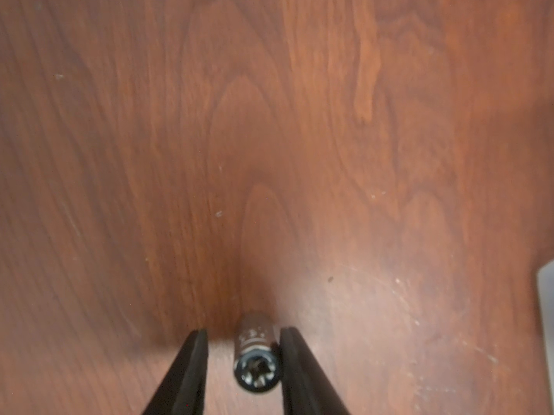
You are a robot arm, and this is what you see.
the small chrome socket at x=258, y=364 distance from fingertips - 11 millimetres.
